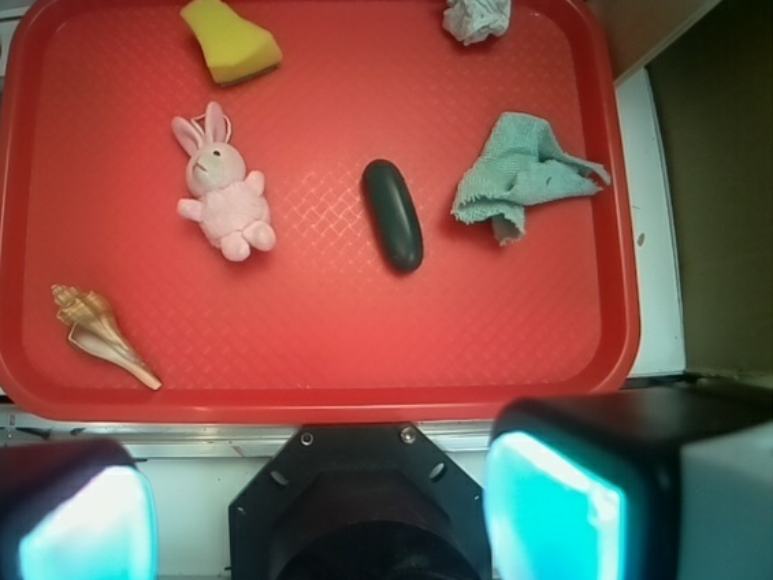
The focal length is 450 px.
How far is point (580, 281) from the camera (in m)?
0.278
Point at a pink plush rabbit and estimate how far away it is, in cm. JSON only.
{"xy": [223, 185], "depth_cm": 25.2}
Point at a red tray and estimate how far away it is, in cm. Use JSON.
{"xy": [318, 393], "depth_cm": 26.9}
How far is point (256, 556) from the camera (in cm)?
24.9
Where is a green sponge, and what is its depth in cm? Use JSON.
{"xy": [229, 40], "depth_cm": 27.1}
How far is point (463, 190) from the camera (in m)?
0.257
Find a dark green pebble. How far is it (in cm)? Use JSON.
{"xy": [393, 214], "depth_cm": 26.4}
